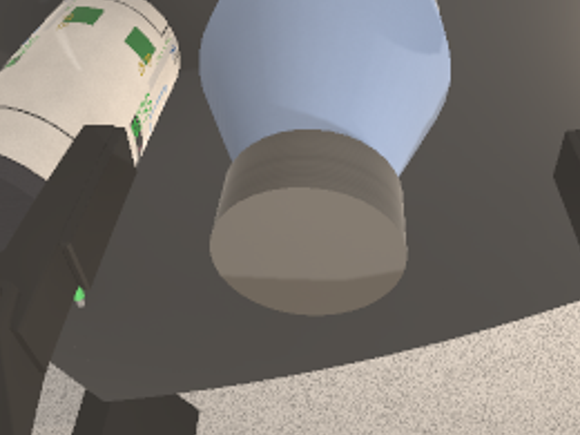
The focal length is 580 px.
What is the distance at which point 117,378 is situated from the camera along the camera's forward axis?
0.502 metres

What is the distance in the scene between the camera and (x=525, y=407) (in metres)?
1.940

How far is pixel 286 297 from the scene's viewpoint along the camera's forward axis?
0.097m

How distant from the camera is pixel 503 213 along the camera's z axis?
312 millimetres

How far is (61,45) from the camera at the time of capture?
19.5 centimetres

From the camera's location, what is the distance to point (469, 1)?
0.225 meters

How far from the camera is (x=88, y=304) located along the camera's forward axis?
0.419m

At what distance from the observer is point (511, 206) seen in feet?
1.011

